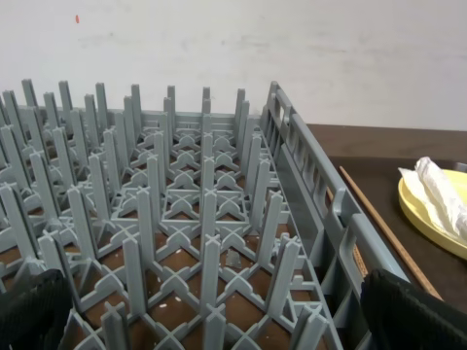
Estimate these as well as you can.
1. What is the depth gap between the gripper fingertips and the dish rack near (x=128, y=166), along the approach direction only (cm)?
30.7
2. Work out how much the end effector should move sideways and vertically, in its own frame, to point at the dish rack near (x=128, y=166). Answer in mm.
left by 110; down by 101
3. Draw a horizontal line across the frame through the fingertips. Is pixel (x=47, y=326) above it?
no
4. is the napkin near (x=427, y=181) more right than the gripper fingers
yes
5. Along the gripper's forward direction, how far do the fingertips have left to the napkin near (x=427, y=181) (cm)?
28.5
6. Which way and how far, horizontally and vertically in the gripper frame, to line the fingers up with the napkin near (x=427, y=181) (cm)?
right by 27.4; down by 11.0
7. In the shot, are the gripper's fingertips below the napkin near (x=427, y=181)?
yes
